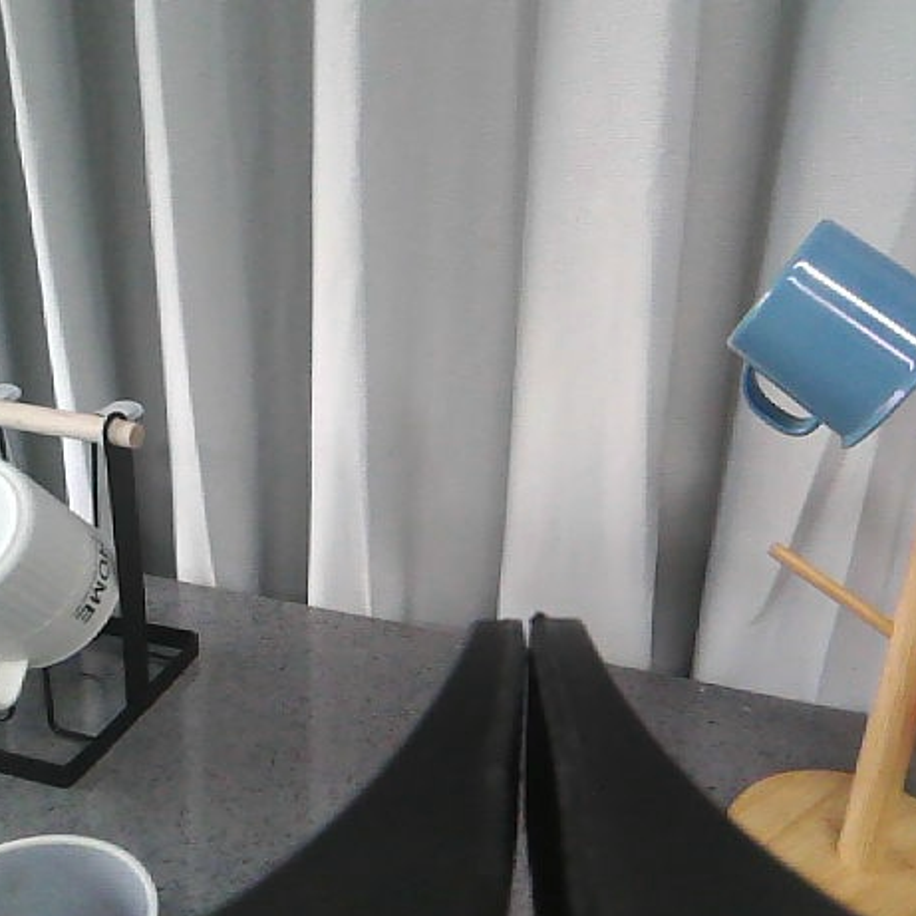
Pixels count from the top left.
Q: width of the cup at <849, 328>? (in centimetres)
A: ~6.4 centimetres.
